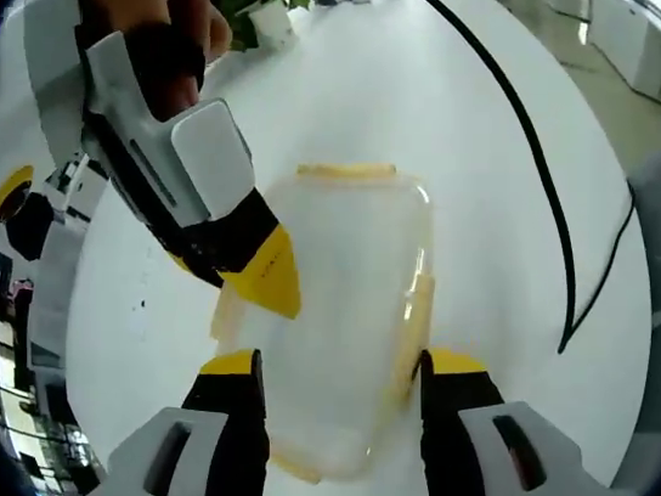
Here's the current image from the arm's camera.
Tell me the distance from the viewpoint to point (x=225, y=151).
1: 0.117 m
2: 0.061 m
2
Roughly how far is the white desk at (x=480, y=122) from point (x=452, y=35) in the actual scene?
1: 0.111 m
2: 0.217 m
2
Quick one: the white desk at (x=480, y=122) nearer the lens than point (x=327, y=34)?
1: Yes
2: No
1
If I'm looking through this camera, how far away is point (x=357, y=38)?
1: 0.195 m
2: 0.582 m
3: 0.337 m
3
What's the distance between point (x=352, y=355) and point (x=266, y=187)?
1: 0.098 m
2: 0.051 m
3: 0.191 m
3
